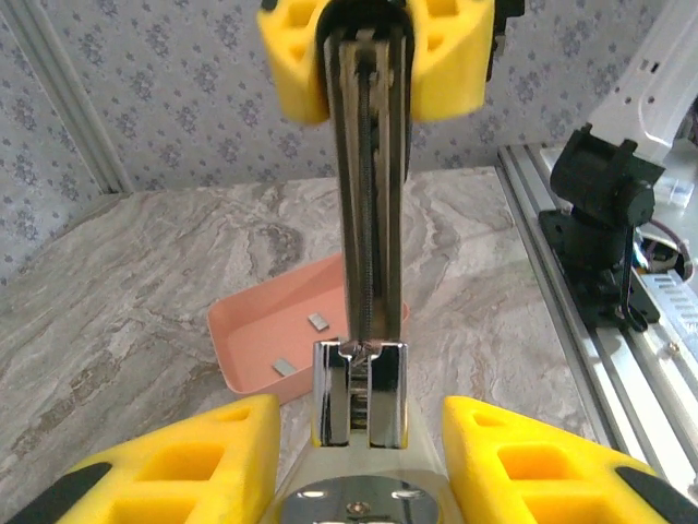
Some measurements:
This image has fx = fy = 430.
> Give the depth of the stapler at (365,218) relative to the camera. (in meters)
0.093 meters.
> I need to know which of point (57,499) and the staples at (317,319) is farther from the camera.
The staples at (317,319).
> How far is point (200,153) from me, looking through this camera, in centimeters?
79.6 centimeters.
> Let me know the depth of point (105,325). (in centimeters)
50.8 centimeters.
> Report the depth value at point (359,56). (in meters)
0.097 meters.
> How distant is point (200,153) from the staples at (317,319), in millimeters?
490 millimeters.
